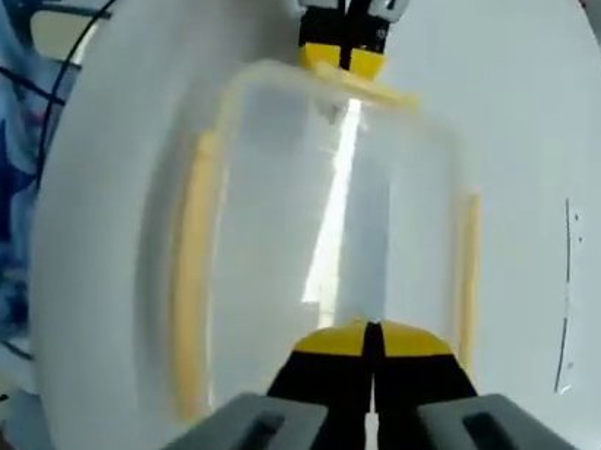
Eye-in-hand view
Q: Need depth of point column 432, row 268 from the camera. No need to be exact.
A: 0.22 m
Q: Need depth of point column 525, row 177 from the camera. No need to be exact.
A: 0.28 m
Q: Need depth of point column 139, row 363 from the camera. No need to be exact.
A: 0.16 m
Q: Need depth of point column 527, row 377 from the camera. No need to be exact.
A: 0.25 m
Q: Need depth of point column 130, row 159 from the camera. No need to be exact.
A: 0.17 m
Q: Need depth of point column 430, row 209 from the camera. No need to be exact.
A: 0.23 m
